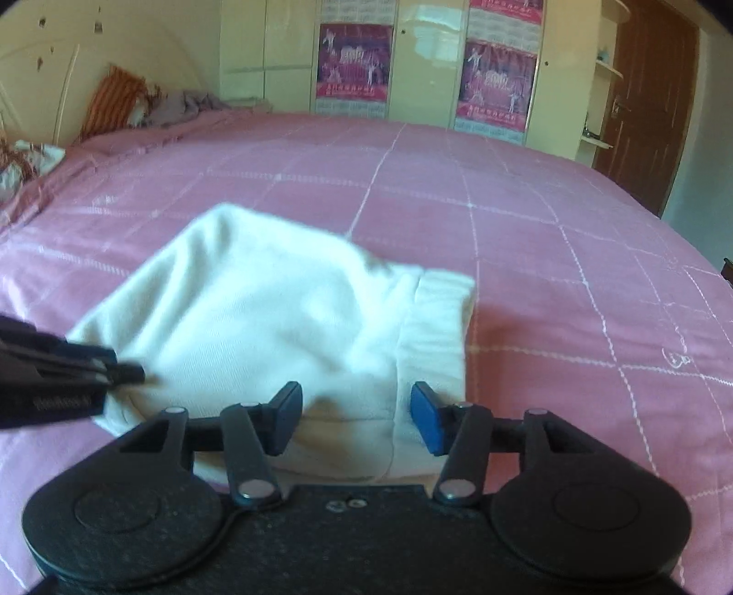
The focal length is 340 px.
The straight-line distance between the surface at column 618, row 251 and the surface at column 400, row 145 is 57 centimetres.
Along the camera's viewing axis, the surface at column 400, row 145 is 78 centimetres out.
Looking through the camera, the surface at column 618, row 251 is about 44 centimetres away.
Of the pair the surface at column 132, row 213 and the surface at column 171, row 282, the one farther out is the surface at column 132, row 213.
